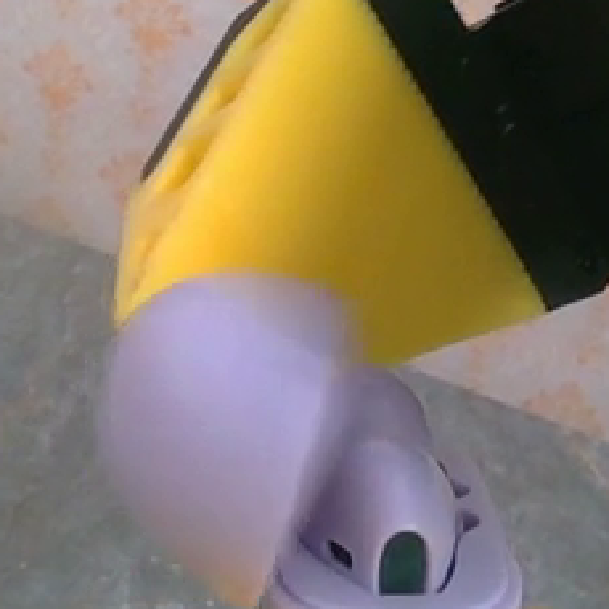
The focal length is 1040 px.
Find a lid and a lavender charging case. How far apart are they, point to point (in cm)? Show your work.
Lid: at (229, 366), depth ≈ 7.8 cm
Lavender charging case: at (281, 464), depth ≈ 7.5 cm
Offset in the image plane ≈ 0.8 cm
Depth offset = 7.8 − 7.5 = 0.3 cm
Straight-line distance = √(offset in the image plane² + depth offset²) = √(0.8² + 0.3²) = 0.9 cm
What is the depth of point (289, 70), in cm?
12.5
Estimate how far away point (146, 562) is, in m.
0.48
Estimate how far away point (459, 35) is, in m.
0.15
